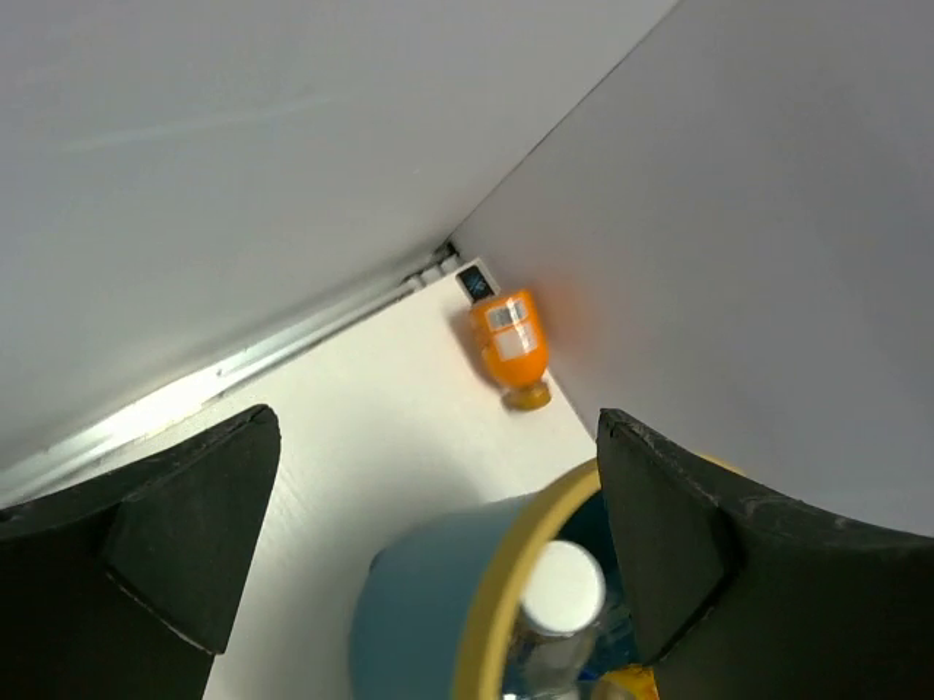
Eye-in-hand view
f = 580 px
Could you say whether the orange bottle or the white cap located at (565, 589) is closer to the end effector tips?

Pretty sure it's the white cap.

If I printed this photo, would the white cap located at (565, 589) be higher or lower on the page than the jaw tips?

In the photo, the white cap located at (565, 589) appears lower than the jaw tips.

